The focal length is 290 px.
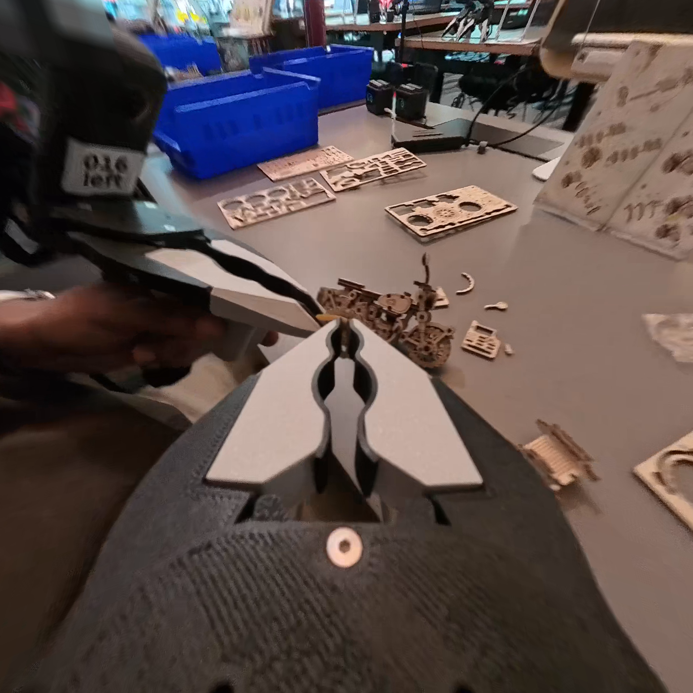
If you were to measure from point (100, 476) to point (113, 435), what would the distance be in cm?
3.3

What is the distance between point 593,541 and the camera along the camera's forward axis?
0.552ft

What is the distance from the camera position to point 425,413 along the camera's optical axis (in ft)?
0.27

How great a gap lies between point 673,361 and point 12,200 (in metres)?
1.46

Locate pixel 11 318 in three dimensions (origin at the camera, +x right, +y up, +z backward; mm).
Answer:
(-214, 18, -186)

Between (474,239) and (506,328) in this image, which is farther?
(474,239)

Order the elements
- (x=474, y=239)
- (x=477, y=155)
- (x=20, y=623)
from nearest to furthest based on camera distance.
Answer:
(x=20, y=623) < (x=474, y=239) < (x=477, y=155)

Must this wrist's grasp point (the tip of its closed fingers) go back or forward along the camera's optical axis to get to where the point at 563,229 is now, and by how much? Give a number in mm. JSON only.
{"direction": "forward", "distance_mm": 221}

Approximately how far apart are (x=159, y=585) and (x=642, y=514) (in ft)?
0.83

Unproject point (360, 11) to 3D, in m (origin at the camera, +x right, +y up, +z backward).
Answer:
(0.111, 2.664, -2.313)

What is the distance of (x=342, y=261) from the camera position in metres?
0.35

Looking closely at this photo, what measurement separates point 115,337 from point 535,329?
333mm

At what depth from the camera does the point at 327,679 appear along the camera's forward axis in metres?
0.04

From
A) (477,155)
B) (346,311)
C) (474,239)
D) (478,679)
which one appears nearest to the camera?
(478,679)

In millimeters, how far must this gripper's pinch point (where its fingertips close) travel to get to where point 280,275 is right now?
56

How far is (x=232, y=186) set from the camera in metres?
0.51

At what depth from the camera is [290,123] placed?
0.56 meters

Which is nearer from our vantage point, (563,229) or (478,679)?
(478,679)

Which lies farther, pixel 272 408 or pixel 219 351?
pixel 219 351

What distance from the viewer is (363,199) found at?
1.482ft

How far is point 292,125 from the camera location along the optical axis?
56.2 cm

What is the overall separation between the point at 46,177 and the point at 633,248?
53.0 cm

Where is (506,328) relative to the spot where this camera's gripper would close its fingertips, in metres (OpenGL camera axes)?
(0.151, 0.002, -0.120)

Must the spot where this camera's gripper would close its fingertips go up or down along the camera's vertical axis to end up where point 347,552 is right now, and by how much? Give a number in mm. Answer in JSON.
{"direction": "down", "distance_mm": 52}

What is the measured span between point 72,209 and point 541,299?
1.225ft

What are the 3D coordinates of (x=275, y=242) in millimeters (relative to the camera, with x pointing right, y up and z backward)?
(-94, 137, -384)

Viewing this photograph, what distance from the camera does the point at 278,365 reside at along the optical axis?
99mm
